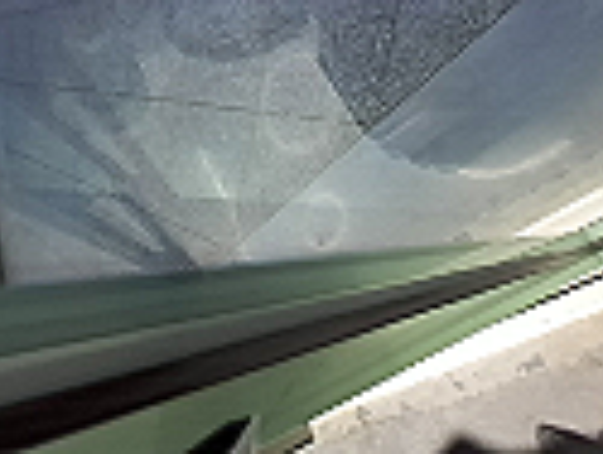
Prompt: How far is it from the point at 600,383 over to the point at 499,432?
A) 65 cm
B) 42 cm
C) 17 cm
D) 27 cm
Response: D) 27 cm

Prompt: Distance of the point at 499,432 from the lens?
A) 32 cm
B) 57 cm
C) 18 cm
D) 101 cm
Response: D) 101 cm

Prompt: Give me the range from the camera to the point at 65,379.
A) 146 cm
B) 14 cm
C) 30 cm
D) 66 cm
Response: B) 14 cm

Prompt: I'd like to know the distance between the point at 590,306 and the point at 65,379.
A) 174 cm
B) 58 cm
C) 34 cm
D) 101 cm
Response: D) 101 cm

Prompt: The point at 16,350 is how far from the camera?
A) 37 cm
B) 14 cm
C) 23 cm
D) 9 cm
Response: B) 14 cm

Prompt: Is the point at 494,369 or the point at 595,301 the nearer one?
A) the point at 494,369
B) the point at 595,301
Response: B) the point at 595,301

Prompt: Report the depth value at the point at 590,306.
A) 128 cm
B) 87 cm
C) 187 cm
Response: B) 87 cm

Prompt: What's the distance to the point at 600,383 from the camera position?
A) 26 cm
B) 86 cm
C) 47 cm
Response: B) 86 cm

